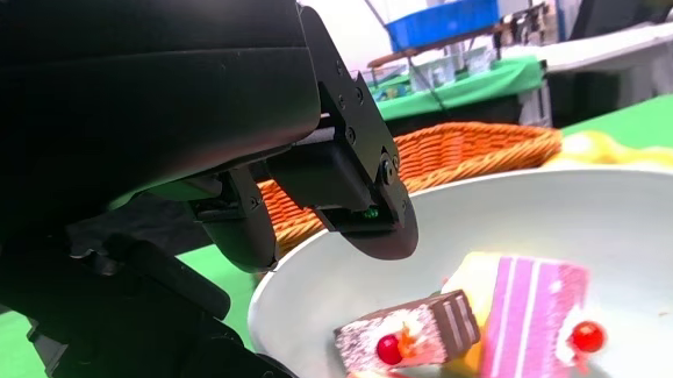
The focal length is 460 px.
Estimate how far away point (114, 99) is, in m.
0.07
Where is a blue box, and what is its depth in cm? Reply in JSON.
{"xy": [435, 23], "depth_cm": 104.6}
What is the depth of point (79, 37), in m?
0.07
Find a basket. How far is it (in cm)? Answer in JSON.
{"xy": [443, 154], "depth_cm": 50.6}
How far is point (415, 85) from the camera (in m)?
1.02
